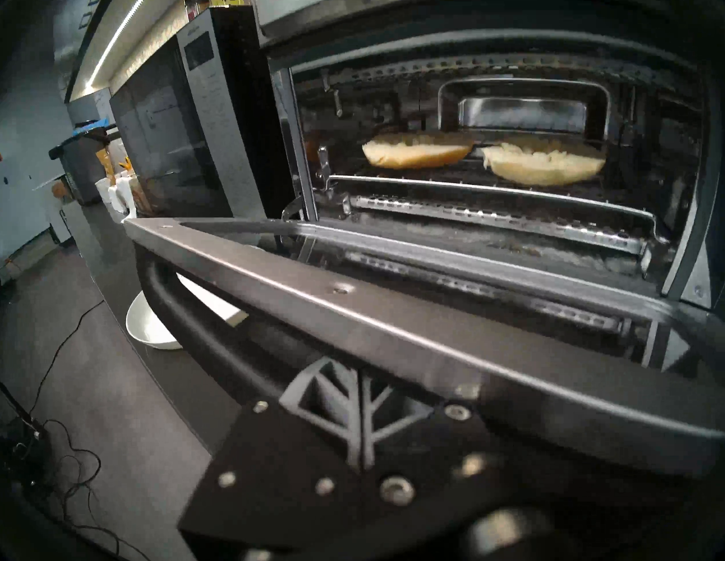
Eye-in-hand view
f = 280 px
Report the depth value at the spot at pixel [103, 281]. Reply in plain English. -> That's 42.3 centimetres.
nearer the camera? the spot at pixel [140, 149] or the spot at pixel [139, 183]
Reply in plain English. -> Should be the spot at pixel [140, 149].
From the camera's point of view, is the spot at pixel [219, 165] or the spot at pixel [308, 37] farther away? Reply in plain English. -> I think the spot at pixel [219, 165].
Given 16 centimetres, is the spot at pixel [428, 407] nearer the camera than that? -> Yes.
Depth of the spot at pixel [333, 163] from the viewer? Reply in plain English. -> Its depth is about 28.5 centimetres.
